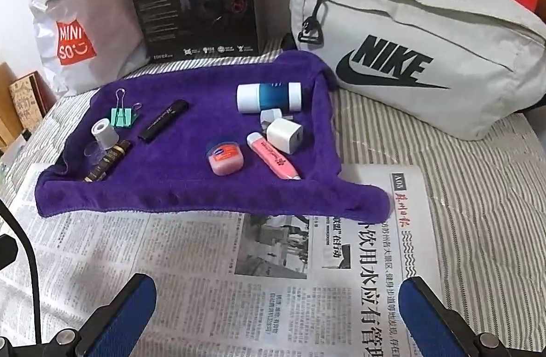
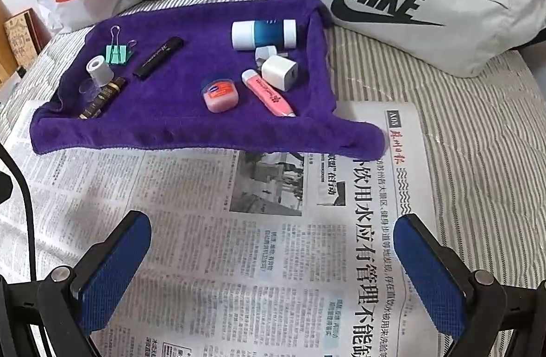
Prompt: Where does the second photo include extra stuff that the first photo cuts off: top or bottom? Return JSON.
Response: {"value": "bottom"}

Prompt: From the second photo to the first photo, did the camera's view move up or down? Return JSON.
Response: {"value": "up"}

